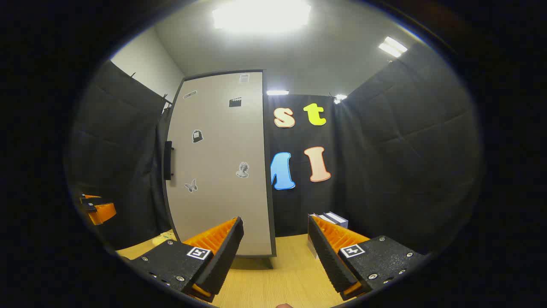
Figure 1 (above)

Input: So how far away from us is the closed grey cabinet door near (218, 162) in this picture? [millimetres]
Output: approximately 401 mm
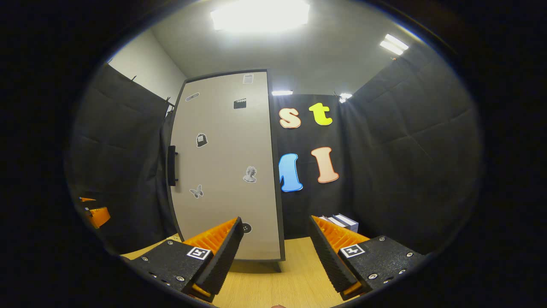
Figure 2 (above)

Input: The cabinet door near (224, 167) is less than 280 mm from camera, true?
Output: no
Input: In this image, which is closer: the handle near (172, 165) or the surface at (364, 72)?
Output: the handle near (172, 165)
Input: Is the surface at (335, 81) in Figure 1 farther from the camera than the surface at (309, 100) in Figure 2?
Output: yes
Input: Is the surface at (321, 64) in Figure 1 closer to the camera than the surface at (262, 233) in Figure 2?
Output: no
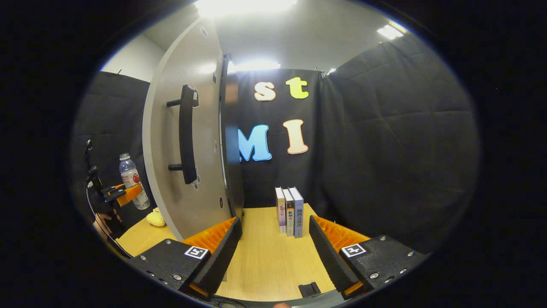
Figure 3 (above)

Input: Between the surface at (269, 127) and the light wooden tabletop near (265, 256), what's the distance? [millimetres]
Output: approximately 954 mm
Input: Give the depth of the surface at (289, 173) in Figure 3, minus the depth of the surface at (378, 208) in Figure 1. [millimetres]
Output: 440 mm
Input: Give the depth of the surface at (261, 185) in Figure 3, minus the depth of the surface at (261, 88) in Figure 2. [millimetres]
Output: 580 mm
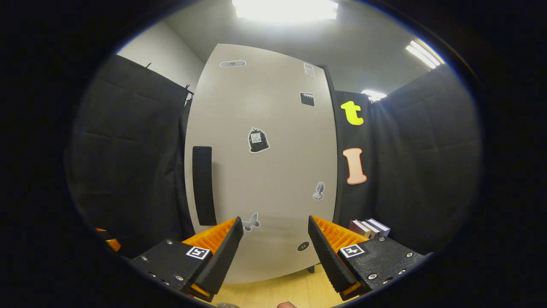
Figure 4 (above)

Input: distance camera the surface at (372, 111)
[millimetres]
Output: approximately 989 mm
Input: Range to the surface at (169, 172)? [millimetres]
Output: approximately 610 mm
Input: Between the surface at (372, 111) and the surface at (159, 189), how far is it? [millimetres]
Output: approximately 1788 mm
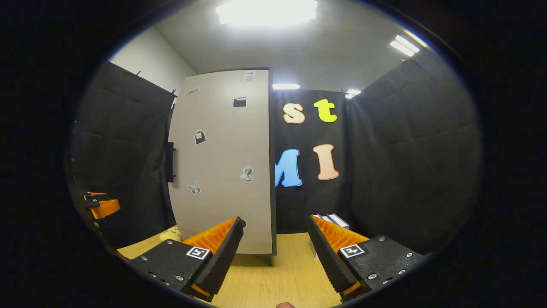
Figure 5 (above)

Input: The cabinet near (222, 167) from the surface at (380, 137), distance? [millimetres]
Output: approximately 980 mm
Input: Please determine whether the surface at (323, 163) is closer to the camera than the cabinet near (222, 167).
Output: no
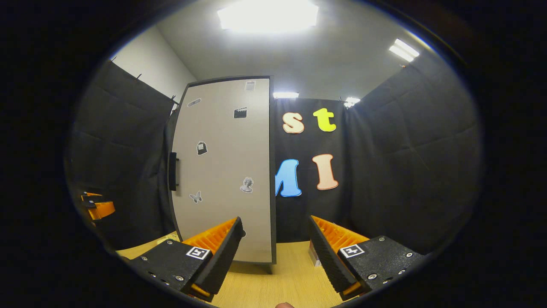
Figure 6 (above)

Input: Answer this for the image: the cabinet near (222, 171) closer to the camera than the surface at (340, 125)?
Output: yes
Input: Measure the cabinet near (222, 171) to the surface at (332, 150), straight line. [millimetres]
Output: approximately 919 mm
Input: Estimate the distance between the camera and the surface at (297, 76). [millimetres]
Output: approximately 2116 mm
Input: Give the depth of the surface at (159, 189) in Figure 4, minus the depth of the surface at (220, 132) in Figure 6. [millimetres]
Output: 130 mm
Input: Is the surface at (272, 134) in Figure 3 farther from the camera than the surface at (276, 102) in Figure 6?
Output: no
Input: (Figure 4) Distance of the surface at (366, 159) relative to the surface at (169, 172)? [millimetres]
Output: approximately 1359 mm
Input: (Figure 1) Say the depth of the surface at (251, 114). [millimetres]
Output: approximately 432 mm
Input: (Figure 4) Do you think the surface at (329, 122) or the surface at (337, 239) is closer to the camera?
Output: the surface at (337, 239)
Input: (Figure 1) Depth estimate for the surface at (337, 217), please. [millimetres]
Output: approximately 510 mm
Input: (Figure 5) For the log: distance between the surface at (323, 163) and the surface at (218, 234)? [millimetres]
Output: approximately 982 mm
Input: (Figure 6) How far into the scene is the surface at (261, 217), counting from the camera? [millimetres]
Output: approximately 379 mm
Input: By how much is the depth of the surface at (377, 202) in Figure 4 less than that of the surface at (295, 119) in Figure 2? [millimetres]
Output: 374 mm
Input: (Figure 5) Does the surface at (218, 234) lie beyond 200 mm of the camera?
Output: no
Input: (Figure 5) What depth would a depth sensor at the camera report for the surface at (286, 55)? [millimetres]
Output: approximately 1637 mm
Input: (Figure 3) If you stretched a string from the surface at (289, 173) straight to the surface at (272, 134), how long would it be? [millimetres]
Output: approximately 368 mm
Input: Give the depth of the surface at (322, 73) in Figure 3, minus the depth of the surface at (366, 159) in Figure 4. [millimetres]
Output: 225 mm
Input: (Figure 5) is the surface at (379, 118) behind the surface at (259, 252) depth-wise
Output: yes
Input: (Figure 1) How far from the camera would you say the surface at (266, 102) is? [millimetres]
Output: approximately 441 mm
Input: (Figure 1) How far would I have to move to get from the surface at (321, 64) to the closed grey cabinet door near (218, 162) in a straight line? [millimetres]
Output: approximately 2645 mm
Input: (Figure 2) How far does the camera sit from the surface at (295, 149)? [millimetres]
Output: approximately 1095 mm
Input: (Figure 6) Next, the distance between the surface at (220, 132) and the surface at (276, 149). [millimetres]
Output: approximately 675 mm
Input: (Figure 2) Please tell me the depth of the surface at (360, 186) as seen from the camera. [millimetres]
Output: approximately 812 mm
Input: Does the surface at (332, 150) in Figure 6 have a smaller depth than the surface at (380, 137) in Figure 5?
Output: no
